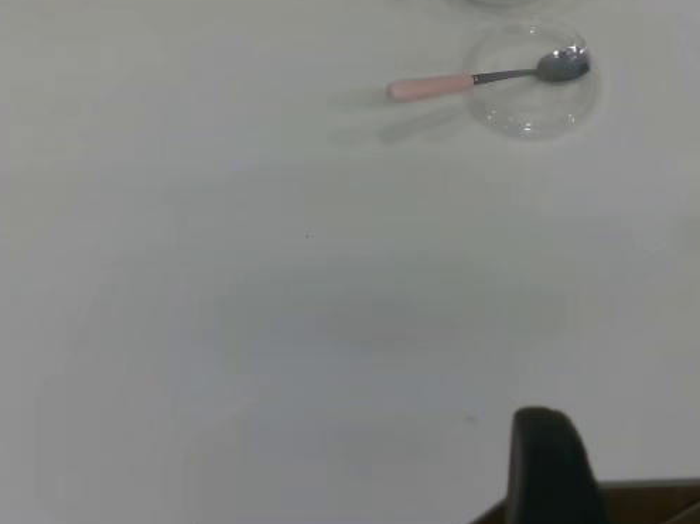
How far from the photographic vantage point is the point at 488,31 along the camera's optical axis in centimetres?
58.5

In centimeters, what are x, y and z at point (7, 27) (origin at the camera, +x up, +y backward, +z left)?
(15.9, -60.2, 23.1)

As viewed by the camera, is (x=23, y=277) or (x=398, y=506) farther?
(x=23, y=277)

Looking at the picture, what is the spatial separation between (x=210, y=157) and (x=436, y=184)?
0.14 m

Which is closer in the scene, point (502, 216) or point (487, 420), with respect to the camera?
point (487, 420)

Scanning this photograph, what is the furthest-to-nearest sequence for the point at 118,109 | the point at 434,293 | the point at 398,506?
1. the point at 118,109
2. the point at 434,293
3. the point at 398,506

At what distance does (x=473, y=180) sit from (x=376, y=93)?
0.09m

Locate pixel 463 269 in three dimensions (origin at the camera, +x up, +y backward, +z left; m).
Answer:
(-0.004, -0.509, -0.067)

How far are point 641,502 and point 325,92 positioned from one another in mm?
870

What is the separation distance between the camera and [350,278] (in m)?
0.51

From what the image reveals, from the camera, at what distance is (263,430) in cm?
47.3

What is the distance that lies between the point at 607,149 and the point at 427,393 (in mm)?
197

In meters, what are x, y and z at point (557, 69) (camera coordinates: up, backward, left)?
(0.125, -0.562, -0.135)

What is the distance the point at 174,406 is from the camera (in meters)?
0.48

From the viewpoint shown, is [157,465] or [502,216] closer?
[157,465]

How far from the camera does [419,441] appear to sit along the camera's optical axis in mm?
466

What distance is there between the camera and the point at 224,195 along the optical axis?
1.766 ft

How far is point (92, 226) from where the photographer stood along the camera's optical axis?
1.747 ft

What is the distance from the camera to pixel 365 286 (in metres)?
0.51

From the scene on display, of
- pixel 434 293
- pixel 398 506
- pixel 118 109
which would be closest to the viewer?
pixel 398 506

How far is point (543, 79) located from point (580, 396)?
21.3 cm

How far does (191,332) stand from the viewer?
499mm

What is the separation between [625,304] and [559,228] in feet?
0.20
